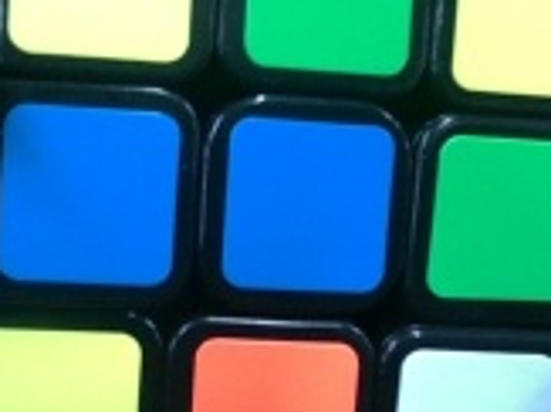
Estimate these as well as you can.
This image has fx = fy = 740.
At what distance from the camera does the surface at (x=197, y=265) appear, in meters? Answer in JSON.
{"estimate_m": 0.069}

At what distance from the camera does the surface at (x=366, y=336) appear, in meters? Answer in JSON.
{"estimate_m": 0.073}

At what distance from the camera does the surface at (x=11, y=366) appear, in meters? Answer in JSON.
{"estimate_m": 0.065}

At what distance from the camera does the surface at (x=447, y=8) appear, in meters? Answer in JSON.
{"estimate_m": 0.071}

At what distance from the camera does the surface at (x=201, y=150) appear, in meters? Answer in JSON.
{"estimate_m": 0.068}

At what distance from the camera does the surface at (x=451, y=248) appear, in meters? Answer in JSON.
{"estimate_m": 0.074}

